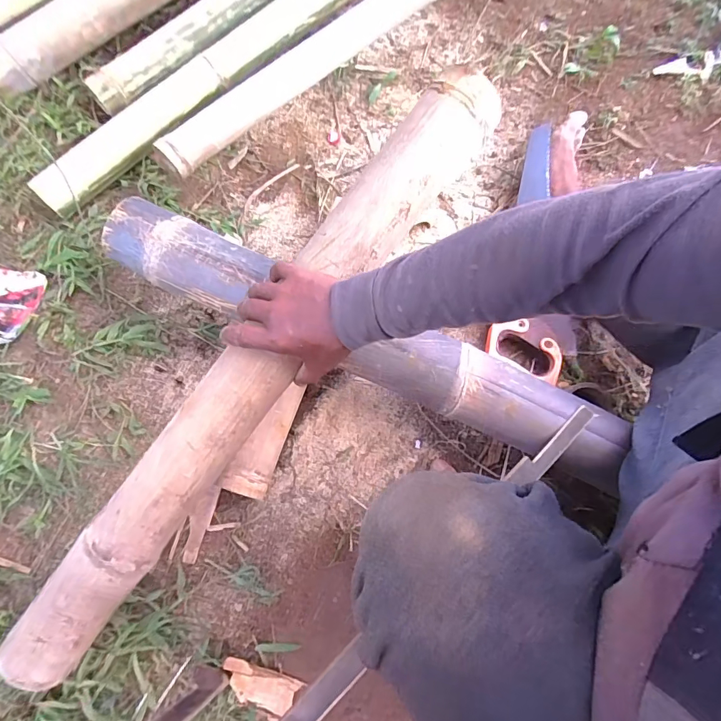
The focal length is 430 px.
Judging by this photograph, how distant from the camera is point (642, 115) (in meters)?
0.886

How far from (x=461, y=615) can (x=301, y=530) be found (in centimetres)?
43.9

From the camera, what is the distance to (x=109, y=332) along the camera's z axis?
0.658 meters

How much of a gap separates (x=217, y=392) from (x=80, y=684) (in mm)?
430

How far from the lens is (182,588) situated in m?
0.578

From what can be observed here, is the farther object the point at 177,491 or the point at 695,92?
the point at 695,92

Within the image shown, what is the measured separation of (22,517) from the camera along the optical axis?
60.5 cm

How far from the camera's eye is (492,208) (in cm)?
80.2

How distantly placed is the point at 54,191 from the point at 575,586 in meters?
0.870

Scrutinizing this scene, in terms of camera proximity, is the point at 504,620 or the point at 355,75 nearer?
the point at 504,620

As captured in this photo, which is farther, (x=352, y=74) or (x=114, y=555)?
(x=352, y=74)

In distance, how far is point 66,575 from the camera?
46.4cm

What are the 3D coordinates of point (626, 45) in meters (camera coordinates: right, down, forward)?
(0.585, -0.693, 0.943)

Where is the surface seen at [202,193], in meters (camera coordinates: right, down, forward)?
(-0.290, -0.306, 0.785)

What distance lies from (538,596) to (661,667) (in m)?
0.053

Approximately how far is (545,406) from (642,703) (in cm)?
38.6

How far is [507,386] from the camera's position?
541 millimetres

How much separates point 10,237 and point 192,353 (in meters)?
0.402

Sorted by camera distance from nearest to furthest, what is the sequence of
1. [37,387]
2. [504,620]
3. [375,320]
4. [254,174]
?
[504,620], [375,320], [37,387], [254,174]

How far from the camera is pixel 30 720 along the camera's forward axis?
52.6 centimetres

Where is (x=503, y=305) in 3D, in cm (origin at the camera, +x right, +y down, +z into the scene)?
(11.3, -4.4, 34.0)

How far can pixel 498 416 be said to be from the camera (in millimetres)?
541

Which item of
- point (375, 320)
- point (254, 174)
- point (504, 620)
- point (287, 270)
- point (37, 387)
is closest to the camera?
point (504, 620)
